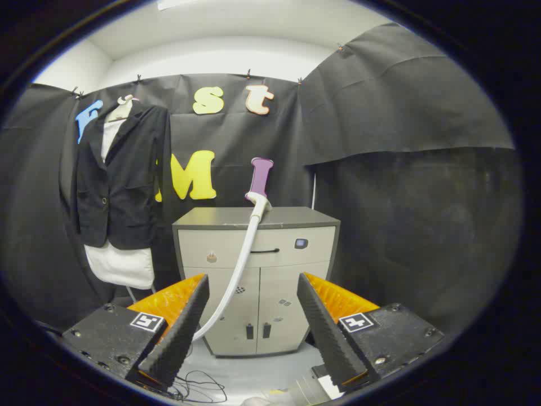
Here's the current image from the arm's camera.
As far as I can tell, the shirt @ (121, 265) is 439 millimeters from the camera.
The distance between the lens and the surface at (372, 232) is 630 millimeters.
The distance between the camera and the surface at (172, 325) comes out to 63 millimeters.
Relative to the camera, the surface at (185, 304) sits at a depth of 89 millimeters.
